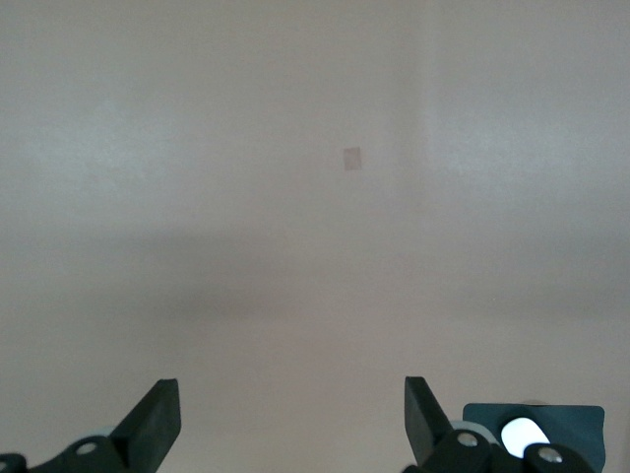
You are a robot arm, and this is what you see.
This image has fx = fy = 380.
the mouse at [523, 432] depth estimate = 21.6 inches
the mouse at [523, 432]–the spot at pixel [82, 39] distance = 32.4 inches
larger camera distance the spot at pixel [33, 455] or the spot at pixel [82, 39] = the spot at pixel [33, 455]
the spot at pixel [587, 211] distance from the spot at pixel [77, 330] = 29.6 inches
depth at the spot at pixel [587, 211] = 20.4 inches
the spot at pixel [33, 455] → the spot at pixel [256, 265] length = 18.6 inches
